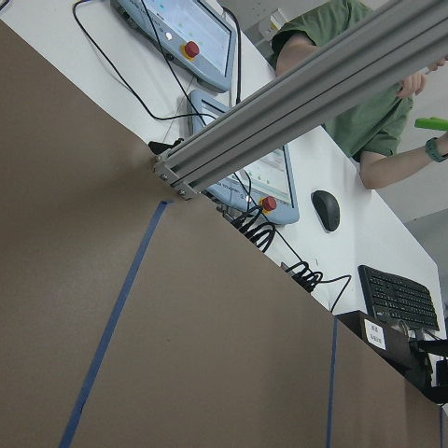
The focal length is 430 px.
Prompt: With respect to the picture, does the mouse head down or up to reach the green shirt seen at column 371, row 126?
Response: up

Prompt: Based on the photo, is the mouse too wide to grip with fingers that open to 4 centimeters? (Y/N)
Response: Y

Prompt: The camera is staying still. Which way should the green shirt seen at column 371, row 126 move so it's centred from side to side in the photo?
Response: left

